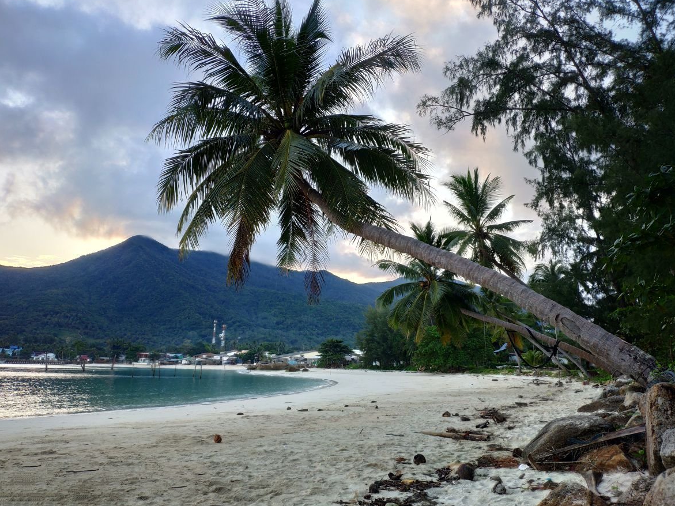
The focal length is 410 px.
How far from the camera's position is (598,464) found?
12.5 ft

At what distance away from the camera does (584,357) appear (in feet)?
32.2

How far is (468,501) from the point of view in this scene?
3508 millimetres

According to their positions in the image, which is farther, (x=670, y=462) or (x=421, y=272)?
(x=421, y=272)

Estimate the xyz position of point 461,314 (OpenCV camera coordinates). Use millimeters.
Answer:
(5901, 2947, 19395)

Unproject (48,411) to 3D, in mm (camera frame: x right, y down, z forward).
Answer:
(-12758, 6978, 17879)

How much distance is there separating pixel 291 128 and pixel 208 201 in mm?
2201

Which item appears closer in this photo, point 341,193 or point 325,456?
point 325,456

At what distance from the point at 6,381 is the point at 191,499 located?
50037mm

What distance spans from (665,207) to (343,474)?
4071 millimetres

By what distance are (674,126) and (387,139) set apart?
551 cm

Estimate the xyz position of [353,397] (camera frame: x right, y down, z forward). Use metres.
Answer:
(0.75, 6.75, 19.01)

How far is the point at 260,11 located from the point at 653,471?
888cm

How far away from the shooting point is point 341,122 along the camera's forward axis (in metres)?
8.28

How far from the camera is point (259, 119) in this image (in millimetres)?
7910

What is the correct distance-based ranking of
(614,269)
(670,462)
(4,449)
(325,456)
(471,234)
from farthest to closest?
(471,234) → (4,449) → (325,456) → (614,269) → (670,462)

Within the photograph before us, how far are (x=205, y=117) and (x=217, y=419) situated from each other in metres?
7.99

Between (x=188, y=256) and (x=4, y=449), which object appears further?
(x=188, y=256)

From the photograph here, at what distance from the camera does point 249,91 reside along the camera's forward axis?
8.32m

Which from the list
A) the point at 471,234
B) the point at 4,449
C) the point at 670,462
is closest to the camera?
the point at 670,462

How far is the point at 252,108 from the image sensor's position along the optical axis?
7763 mm

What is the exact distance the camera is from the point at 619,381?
1251cm

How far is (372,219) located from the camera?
7.56 m
